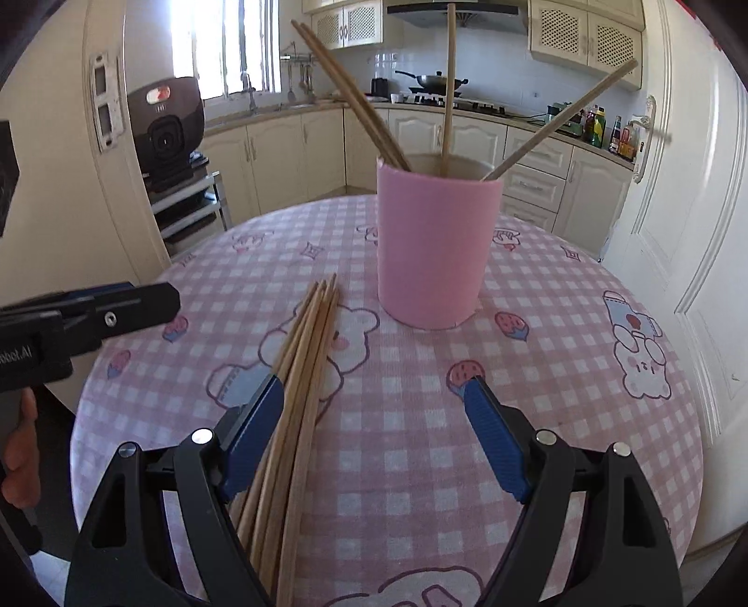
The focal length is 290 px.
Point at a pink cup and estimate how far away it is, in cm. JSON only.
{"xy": [437, 224], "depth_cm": 15.0}
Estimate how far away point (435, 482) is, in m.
0.124
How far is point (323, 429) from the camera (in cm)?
14.8
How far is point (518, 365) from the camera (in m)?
0.177
